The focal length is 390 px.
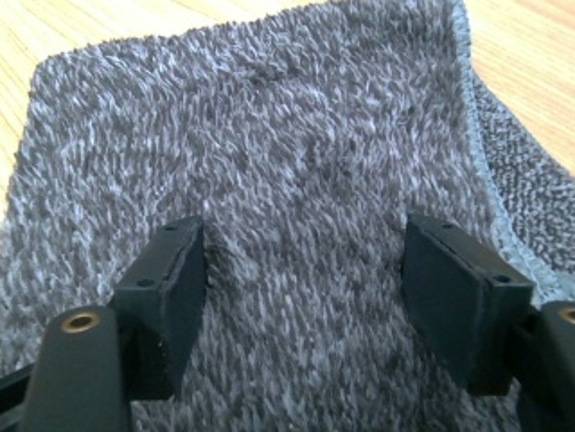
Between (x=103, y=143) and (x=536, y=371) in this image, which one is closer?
(x=536, y=371)

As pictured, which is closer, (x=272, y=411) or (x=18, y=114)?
(x=272, y=411)

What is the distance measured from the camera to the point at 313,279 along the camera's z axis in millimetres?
92

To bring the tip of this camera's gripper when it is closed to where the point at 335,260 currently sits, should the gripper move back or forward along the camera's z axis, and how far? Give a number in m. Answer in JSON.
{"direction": "back", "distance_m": 0.019}

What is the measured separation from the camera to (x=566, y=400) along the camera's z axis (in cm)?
5.1

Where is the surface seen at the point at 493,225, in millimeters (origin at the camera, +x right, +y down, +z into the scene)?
(52, 2, 100)

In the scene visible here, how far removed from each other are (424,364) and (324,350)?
22 millimetres

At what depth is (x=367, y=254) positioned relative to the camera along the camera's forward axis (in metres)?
0.095

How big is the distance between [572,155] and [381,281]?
97mm

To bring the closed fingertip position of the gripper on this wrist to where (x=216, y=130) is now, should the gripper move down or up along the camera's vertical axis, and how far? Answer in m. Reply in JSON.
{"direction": "up", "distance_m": 0.032}

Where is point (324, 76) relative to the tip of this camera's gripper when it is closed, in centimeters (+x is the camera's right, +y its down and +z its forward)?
(0.6, -5.0, 0.4)

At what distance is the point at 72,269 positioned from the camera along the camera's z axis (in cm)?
9.2

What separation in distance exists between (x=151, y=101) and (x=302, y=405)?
0.089m

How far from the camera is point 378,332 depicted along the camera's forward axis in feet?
0.291

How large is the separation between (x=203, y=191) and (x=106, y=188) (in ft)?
0.085

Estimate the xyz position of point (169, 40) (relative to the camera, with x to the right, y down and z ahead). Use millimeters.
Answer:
(-37, -56, 122)

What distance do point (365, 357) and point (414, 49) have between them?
0.305 ft

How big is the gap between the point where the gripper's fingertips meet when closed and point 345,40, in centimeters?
6.5

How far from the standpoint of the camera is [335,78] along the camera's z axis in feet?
0.380

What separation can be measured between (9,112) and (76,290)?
87mm

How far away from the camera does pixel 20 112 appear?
5.34 inches

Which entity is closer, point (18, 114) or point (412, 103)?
point (412, 103)

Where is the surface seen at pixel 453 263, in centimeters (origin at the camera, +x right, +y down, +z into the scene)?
(3.1, 0.9, 7.3)

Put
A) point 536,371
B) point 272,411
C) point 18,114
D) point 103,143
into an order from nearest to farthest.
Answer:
point 536,371
point 272,411
point 103,143
point 18,114

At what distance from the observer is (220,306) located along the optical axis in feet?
0.291

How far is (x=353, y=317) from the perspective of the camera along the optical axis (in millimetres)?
89

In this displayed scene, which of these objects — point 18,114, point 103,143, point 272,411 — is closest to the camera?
point 272,411
